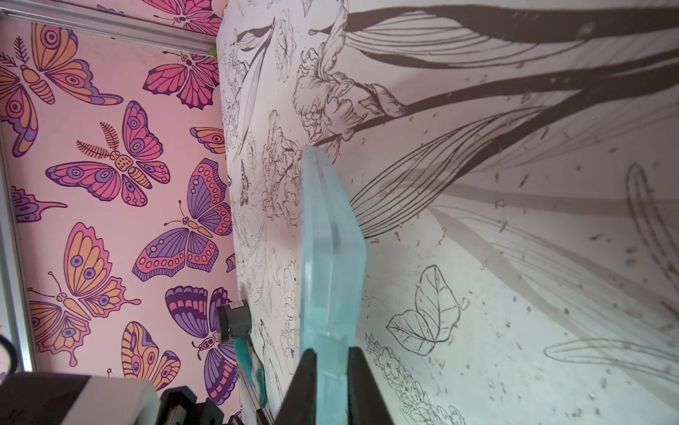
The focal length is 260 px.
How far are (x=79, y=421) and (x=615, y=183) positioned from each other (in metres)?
0.190

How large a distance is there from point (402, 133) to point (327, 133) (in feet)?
0.287

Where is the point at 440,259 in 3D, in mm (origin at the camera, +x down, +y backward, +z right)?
(24, -148, 55)

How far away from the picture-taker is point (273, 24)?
1.005ft

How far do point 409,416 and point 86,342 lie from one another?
702 millimetres

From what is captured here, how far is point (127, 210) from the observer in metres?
0.568

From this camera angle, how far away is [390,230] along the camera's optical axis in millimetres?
178

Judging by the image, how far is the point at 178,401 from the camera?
0.162 meters

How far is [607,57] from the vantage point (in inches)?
3.50

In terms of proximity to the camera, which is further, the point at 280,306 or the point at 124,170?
the point at 124,170

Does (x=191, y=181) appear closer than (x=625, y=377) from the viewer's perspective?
No

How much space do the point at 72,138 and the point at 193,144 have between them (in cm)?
21.8

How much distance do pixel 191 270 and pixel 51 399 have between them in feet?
2.049

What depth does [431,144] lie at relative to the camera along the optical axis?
0.478 ft

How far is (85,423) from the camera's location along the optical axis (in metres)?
0.083

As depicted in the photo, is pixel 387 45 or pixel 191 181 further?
pixel 191 181

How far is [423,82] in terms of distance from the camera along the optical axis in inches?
5.78

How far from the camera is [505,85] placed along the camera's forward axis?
0.373ft

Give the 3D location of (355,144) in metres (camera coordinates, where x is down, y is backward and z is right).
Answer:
(-0.048, -0.200, 0.012)

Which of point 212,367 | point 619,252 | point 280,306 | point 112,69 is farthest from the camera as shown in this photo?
point 212,367

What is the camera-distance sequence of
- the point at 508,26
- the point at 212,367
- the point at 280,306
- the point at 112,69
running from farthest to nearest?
the point at 212,367 → the point at 112,69 → the point at 280,306 → the point at 508,26

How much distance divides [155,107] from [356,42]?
23.56 inches

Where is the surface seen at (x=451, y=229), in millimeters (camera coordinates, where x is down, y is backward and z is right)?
(8, -141, 58)
